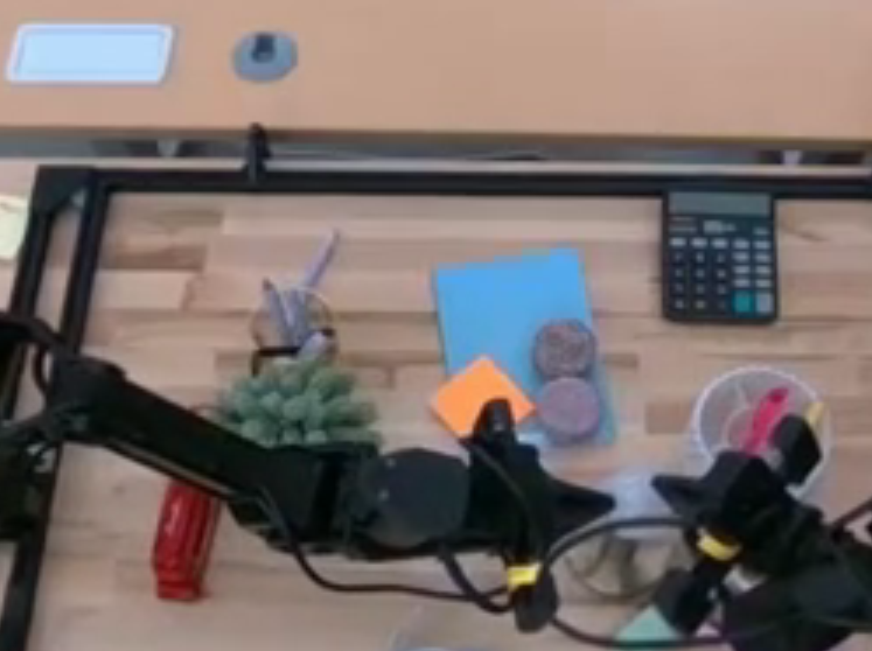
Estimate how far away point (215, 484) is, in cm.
76.7
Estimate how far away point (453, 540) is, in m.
0.837
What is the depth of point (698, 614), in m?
0.807
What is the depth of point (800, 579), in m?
0.711
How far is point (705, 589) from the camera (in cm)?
80.3
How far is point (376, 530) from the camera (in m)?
0.787
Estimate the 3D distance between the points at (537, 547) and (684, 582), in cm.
12.0
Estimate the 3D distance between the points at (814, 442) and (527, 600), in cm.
24.5
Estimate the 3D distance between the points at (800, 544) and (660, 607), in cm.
10.7
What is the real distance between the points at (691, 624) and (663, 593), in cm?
3.6
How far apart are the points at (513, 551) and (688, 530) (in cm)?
13.4
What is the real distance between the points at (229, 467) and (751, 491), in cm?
35.9
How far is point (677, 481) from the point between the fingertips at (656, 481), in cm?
2.5
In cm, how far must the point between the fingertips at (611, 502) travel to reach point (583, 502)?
2.5
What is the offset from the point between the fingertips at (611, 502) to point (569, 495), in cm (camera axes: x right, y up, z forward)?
-3.5, 0.8, -2.1
